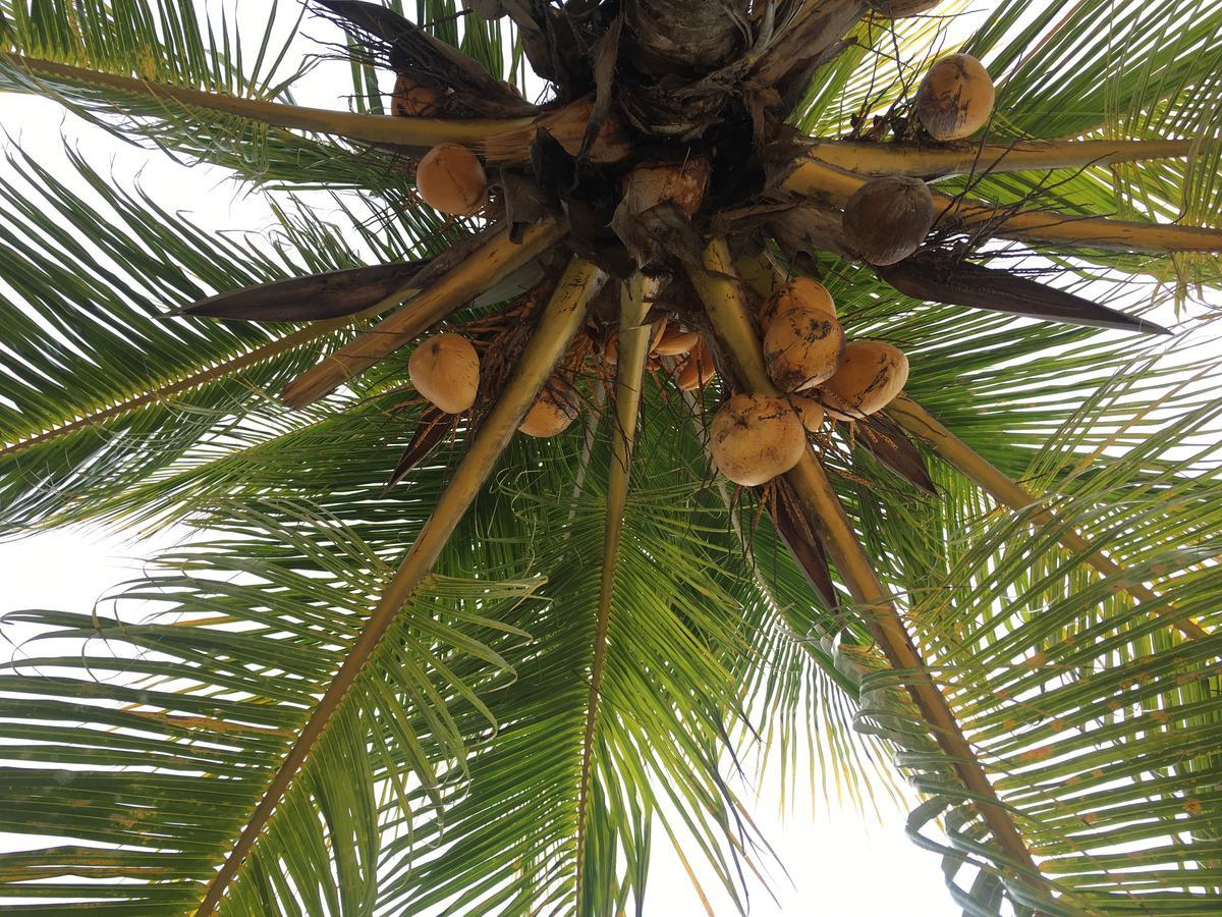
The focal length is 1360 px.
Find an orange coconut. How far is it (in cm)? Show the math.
Position in the image: (756, 439)
Endpoints: (709, 447), (806, 430)
Size in pixels = √((806 − 709)² + (447 − 430)²) = 98 px
Actual size ≈ 20.4 cm
Distance = focal length × actual size / size in pixels = 1360 × 20.4 / 98 = 283.1 cm
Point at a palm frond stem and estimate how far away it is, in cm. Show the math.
Position in the image: (850, 551)
Endpoints: (704, 253), (1032, 879)
Size in pixels = √((1032 − 704)² + (879 − 253)²) = 707 px
Actual size ≈ 153.6 cm
Distance = focal length × actual size / size in pixels = 1360 × 153.6 / 707 = 295.5 cm
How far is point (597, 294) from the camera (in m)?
3.20
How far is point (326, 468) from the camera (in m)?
3.81
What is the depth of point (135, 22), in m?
3.12
